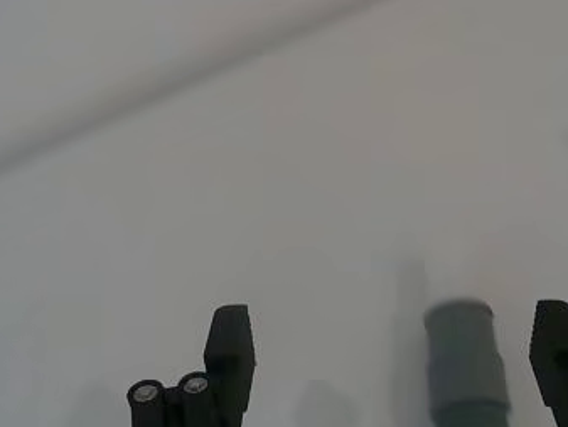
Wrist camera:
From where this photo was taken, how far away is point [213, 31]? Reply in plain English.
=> The photo places point [213, 31] at a depth of 35.4 centimeters.
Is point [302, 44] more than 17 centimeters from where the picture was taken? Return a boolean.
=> true
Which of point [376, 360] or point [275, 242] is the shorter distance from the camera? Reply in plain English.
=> Comparing point [376, 360] and point [275, 242], the smaller distance from the camera belongs to point [376, 360].
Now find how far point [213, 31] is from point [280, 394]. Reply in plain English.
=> As the crow flies, point [280, 394] to point [213, 31] is 20.4 centimeters.
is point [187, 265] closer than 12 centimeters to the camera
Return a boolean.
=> false
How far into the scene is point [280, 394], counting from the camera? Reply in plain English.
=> Along the camera's viewing axis, point [280, 394] is 22.7 centimeters out.
